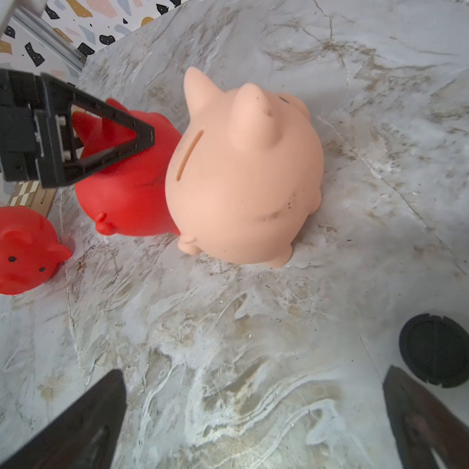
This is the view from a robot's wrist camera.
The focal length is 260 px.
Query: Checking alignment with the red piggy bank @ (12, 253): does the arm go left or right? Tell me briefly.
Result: Going by the photo, left.
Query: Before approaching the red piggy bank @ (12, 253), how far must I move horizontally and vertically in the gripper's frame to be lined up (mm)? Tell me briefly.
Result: You'd move 313 mm left and 84 mm down.
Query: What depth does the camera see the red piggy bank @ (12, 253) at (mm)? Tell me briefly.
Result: Somewhere near 336 mm.
